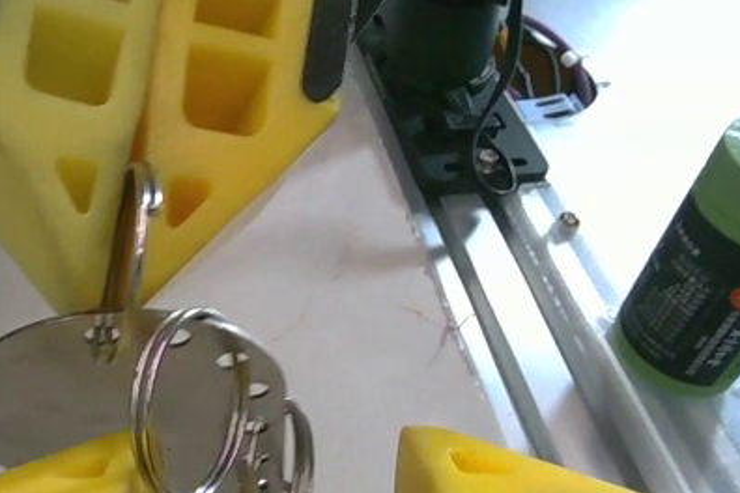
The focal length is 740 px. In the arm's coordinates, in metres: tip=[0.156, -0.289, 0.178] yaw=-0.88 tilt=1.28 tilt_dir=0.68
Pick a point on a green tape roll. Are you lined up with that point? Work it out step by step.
Green tape roll: pixel (739, 254)
Where the gripper would land if it went straight down: below the picture
Gap right in the picture ~ 0.154 m
Gap up in the picture ~ 0.119 m
Picture right, in the arm's axes = (cos(yaw), sin(yaw)) = (cos(-0.88), sin(-0.88)) = (0.637, -0.771)
Picture up, in the arm's axes = (-sin(yaw), cos(yaw)) = (0.771, 0.637)
Move = gap right * picture right + gap up * picture up = 0.154 * (0.637, -0.771) + 0.119 * (0.771, 0.637) = (0.190, -0.043) m
New position = tip + move = (0.156, -0.289) + (0.190, -0.043) = (0.346, -0.332) m
Distance to move = sqrt(0.190**2 + (-0.043)**2) = 0.195 m
Lined up (within 0.02 m)? 0.195 >= 0.02, so no
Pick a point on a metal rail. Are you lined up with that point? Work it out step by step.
Metal rail: pixel (546, 307)
Where the gripper would land if it went straight down: below the picture
Gap right in the picture ~ 0.122 m
Gap up in the picture ~ 0.161 m
Picture right, in the arm's axes = (cos(yaw), sin(yaw)) = (cos(-0.88), sin(-0.88)) = (0.637, -0.771)
Picture up, in the arm's axes = (-sin(yaw), cos(yaw)) = (0.771, 0.637)
Move = gap right * picture right + gap up * picture up = 0.122 * (0.637, -0.771) + 0.161 * (0.771, 0.637) = (0.202, 0.008) m
New position = tip + move = (0.156, -0.289) + (0.202, 0.008) = (0.358, -0.281) m
Distance to move = sqrt(0.202**2 + 0.008**2) = 0.202 m
Lined up (within 0.02 m)? 0.202 >= 0.02, so no
